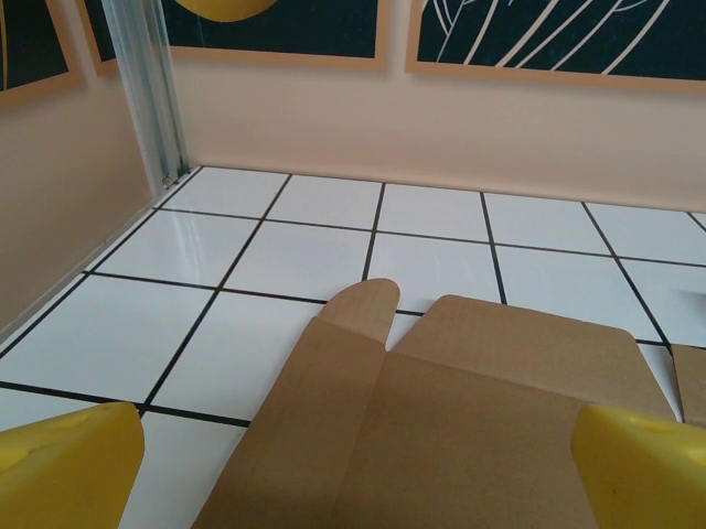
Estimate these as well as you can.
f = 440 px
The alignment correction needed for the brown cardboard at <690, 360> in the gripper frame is 20.5 cm to the right and 9.7 cm down.
